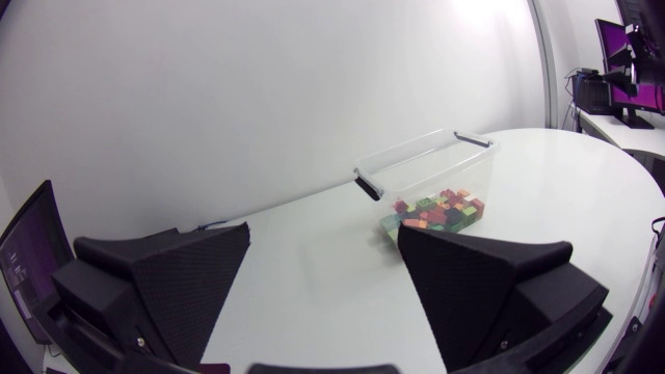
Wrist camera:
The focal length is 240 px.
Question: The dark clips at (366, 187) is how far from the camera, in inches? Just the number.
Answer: 16.6

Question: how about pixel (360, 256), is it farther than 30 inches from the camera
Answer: no

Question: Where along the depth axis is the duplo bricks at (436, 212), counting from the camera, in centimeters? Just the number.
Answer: 39.0

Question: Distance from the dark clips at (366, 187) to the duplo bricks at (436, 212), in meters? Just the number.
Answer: 0.141

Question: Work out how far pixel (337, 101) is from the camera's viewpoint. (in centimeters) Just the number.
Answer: 74.5

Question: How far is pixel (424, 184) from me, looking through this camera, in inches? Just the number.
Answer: 13.4

